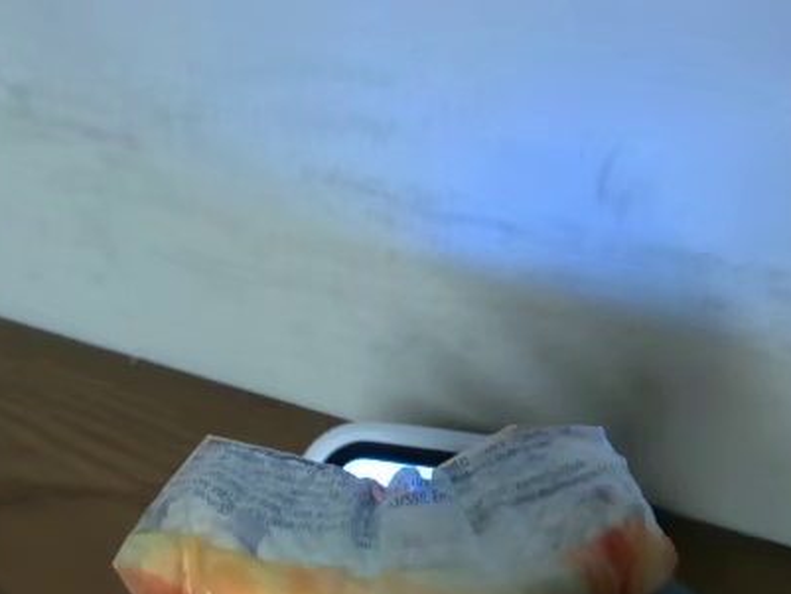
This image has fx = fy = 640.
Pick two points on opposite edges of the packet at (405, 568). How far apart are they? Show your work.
True size ≈ 6.1 cm
Edge pixels: (117, 568), (671, 568)
Apparent size = 671 − 117 = 554 px
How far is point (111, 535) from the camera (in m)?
0.28
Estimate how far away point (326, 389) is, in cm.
30.1
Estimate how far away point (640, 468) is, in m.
0.27
